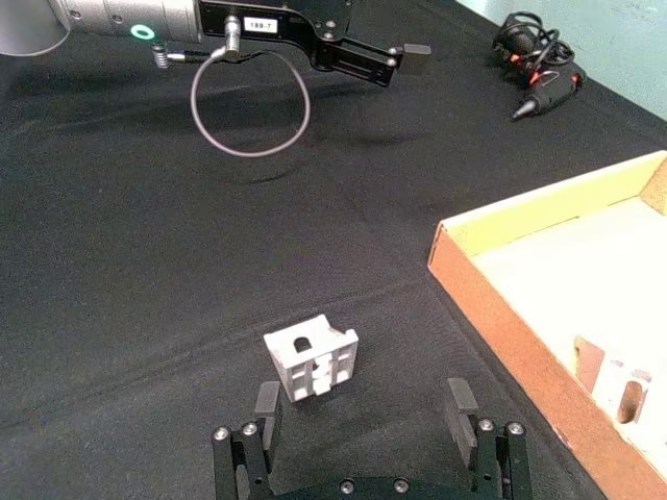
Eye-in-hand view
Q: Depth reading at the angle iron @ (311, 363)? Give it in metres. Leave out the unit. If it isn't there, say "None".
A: 0.180
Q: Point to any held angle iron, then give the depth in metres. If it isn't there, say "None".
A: None
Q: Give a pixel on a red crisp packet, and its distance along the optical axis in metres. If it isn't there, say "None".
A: None
